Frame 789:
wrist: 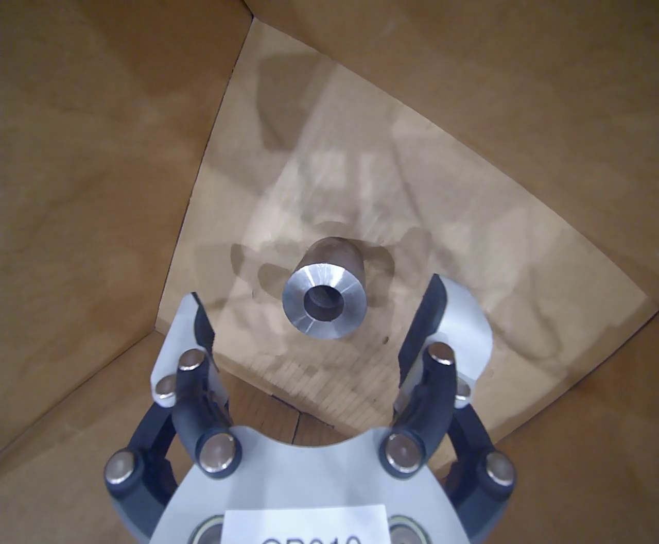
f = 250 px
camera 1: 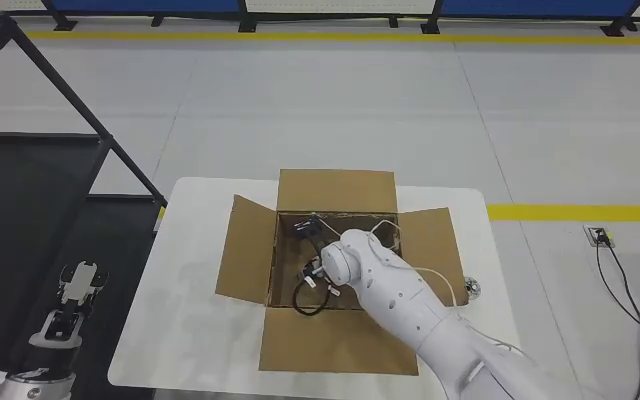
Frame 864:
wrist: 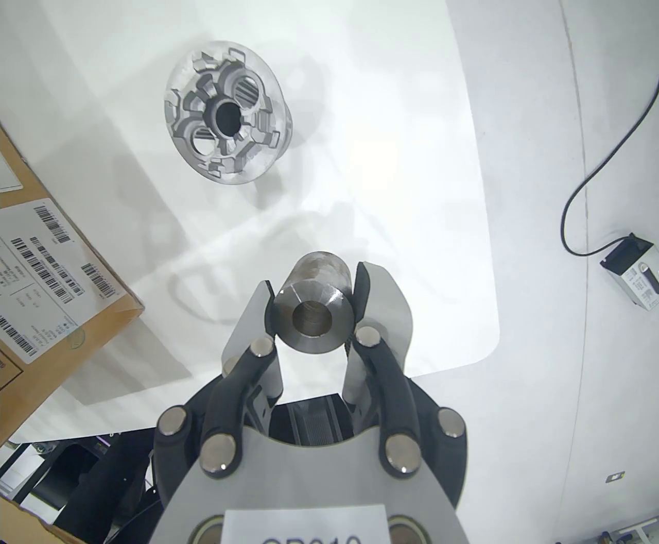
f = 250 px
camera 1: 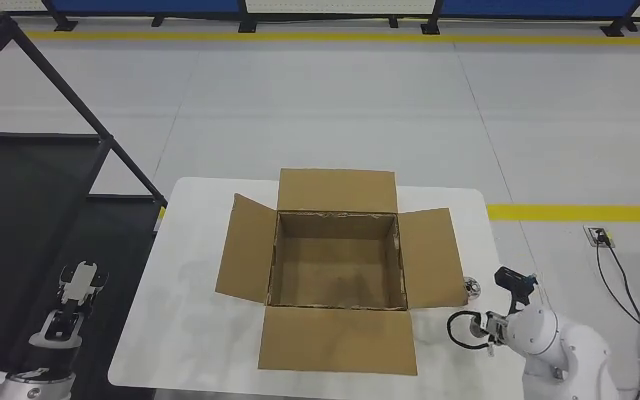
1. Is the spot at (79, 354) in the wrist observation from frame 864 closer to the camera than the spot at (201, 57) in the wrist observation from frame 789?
Nope
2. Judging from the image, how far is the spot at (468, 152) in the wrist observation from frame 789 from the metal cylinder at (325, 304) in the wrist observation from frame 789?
11 centimeters
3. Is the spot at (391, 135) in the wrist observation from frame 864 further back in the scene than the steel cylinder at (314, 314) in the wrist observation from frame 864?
Yep
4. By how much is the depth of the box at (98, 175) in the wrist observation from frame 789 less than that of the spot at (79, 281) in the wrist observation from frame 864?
10 centimeters
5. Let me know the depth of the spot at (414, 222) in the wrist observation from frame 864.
18 centimeters
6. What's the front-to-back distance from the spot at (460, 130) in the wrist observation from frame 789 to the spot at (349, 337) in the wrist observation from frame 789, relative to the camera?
6 centimeters
